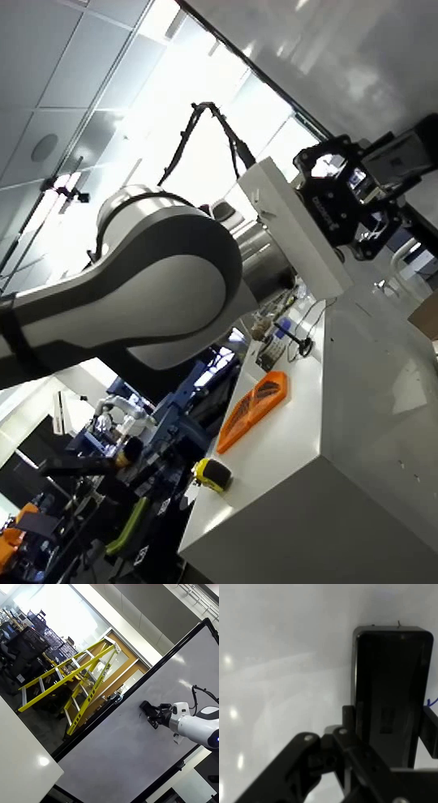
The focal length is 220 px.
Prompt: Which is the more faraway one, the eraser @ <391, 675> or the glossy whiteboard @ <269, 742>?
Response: The glossy whiteboard.

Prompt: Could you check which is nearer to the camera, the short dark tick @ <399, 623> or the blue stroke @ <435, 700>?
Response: The short dark tick.

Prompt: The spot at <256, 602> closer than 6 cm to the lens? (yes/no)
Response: No.

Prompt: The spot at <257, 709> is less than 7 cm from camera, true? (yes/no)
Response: No.

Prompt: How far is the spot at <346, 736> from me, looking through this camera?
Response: 11.8 cm.

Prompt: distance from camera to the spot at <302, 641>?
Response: 15.4 cm.

